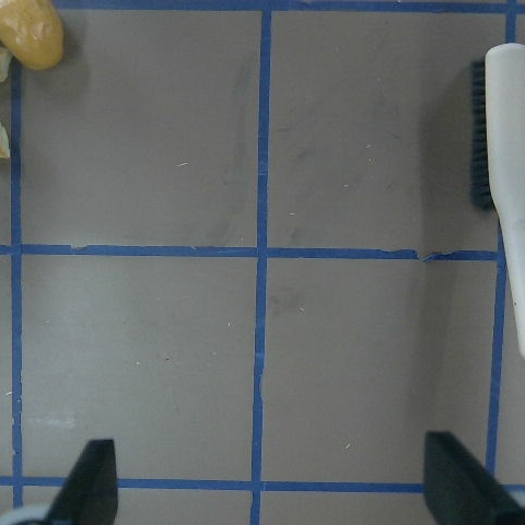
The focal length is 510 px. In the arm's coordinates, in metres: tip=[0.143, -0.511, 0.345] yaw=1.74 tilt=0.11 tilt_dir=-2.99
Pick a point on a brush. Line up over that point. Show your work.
Brush: at (511, 164)
Where the gripper would land: (244, 323)
Offset right in the image ~ 0.234 m
Offset up in the image ~ 0.140 m
Image right, in the arm's axes = (cos(yaw), sin(yaw)) = (cos(1.74), sin(1.74)) = (-0.168, 0.986)
Image up, in the arm's axes = (-sin(yaw), cos(yaw)) = (-0.986, -0.168)
Move = offset right * image right + offset up * image up = 0.234 * (-0.168, 0.986) + 0.140 * (-0.986, -0.168) = (-0.177, 0.207) m
Goal = tip + move = (0.143, -0.511) + (-0.177, 0.207) = (-0.034, -0.304) m
Distance to move = sqrt((-0.177)**2 + 0.207**2) = 0.272 m
Lined up before moving (within 0.02 m)? 0.272 >= 0.02, so no
